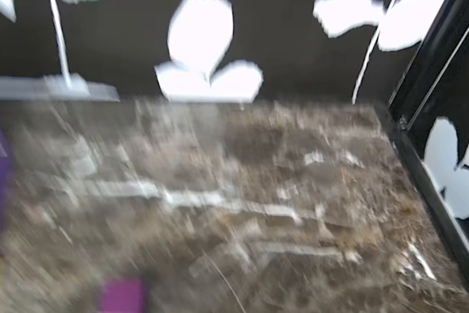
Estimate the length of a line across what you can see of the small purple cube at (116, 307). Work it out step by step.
Physical size ≈ 3.2 cm
Endpoints: (98, 309), (144, 306)
Size in the image = √((144 − 98)² + (309 − 306)²) = 46 px
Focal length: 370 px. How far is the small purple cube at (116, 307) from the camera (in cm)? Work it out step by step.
Distance from the camera = focal length × physical size / size in the image = 370 × 3.2 / 46 = 25.7 cm
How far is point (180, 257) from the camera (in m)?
0.331
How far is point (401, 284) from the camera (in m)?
0.345
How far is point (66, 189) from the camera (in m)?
0.358
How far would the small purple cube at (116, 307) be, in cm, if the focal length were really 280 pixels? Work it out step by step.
Distance from the camera = focal length × physical size / size in the image = 280 × 3.2 / 46 = 19.5 cm
